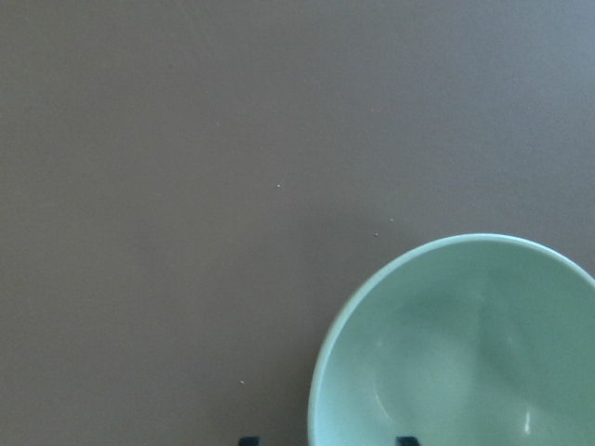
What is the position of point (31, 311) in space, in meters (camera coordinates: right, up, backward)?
(-0.119, -0.038, -0.192)

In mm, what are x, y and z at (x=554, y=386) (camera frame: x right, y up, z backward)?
(116, -73, -195)

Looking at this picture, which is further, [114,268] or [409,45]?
[409,45]

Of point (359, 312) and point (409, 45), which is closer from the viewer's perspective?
point (359, 312)

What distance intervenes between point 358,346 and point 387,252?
48 mm

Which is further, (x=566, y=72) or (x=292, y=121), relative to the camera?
(x=566, y=72)

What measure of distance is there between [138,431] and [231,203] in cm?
11.2

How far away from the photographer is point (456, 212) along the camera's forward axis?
22.1cm

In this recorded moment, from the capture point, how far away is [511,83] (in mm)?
229

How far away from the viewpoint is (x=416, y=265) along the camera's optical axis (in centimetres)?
17.8

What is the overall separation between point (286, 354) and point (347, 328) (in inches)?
1.30

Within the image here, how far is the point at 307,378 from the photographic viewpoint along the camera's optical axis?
0.206 meters

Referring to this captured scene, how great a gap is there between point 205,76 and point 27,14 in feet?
0.284

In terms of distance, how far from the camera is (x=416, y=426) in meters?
0.202

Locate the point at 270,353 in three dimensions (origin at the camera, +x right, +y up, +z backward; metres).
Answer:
(-0.013, -0.060, -0.204)

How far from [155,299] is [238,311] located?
0.038 m

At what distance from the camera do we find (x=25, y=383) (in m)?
0.190

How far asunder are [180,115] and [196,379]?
0.407ft

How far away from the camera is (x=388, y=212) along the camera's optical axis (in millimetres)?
216

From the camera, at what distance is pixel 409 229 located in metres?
0.217

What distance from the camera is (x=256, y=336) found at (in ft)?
0.669
